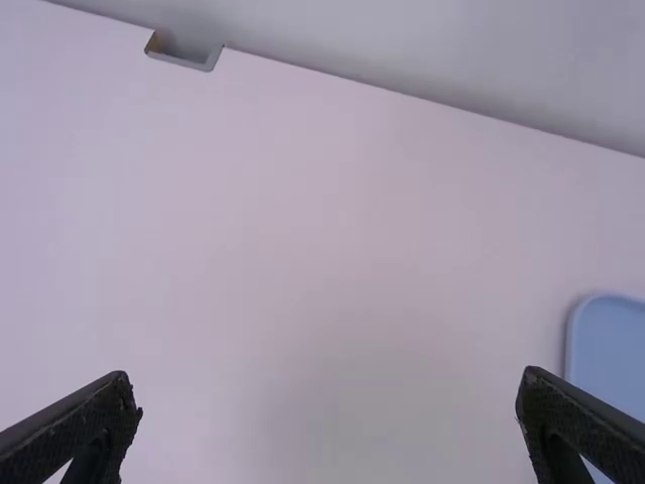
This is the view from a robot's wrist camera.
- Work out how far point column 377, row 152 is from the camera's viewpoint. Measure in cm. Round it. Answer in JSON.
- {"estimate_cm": 33}
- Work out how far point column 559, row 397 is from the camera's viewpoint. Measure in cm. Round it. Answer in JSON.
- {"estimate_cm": 8}
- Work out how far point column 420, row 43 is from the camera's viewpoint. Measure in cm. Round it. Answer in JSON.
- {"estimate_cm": 33}
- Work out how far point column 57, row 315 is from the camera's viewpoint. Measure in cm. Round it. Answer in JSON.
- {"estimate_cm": 27}
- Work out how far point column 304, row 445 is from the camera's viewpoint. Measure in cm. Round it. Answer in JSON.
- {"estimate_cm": 25}
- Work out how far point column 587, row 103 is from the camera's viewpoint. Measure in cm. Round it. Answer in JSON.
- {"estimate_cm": 33}
